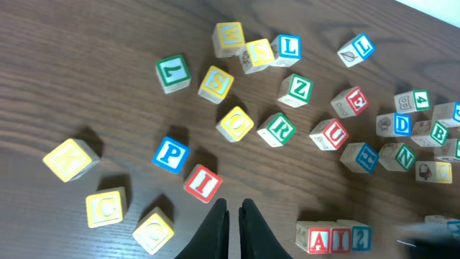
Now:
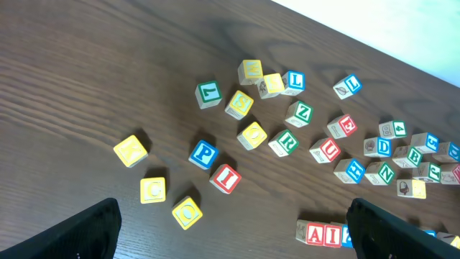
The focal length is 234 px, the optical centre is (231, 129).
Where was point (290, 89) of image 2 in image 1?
[282, 59]
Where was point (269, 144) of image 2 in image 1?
[258, 132]
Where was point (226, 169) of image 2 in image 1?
[202, 172]
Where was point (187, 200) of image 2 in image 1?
[152, 216]
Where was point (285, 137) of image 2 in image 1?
[278, 123]
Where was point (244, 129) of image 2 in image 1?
[223, 117]
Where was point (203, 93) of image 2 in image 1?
[164, 74]
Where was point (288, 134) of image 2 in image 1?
[281, 119]
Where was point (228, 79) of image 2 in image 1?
[200, 51]
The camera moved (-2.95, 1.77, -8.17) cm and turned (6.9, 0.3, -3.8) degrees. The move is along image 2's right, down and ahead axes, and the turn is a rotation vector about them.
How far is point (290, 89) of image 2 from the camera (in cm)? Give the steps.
Same point in image 1: (282, 59)
Lens distortion: small
Without the rotation = (282, 59) rotated by (-6.9, -0.3, 3.8) degrees = (283, 92)
Disparity in x = 283 − 290 = -7 px, too small to triangulate
Depth by eye ≈ 38.1 cm
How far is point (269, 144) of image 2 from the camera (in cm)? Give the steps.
Same point in image 1: (258, 132)
Lens distortion: small
Without the rotation = (258, 132) rotated by (-6.9, -0.3, 3.8) degrees = (256, 162)
Disparity in y = 162 − 144 = 18 px
Pixels from centre = 162 − 129 = 33 px
Depth = (focal length × move down − pixels from centre × move ahead) / disparity = (234 × 1.77 − 33 × (-8.17)) / 18 = (414.18 − (-269.61)) / 18 = 683.79 / 18 = 38.0 cm
